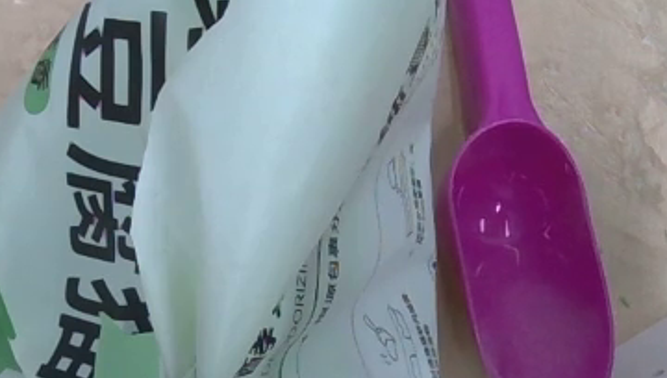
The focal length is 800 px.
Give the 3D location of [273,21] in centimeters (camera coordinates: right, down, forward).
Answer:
(-1.1, -2.8, 13.7)

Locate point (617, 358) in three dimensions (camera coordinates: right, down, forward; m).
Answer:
(0.123, 0.075, 0.357)

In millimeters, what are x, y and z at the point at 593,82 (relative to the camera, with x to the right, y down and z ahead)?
(118, -48, 389)

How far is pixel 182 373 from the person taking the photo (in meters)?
0.131

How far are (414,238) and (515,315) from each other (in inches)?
4.39

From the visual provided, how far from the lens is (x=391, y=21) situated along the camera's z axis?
146mm

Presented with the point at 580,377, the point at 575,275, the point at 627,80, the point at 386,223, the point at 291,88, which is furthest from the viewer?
the point at 627,80

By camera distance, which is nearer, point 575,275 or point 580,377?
point 580,377

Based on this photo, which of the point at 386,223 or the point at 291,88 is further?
the point at 386,223

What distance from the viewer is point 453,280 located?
0.351 m

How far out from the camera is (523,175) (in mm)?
341

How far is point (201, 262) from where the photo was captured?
0.134 metres

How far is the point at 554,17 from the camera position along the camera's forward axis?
0.394m

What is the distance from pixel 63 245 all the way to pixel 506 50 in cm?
22.2

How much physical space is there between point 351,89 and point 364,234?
65mm

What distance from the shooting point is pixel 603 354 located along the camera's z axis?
1.013ft

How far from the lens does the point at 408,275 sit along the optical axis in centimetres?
22.9

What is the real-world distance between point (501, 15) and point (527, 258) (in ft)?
0.338

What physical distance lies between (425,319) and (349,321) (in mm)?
39

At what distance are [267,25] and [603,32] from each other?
0.971 feet

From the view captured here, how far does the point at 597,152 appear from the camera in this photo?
381 mm

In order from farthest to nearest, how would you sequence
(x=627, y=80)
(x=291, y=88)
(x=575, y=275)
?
(x=627, y=80) → (x=575, y=275) → (x=291, y=88)

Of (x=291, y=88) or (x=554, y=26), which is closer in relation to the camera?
(x=291, y=88)
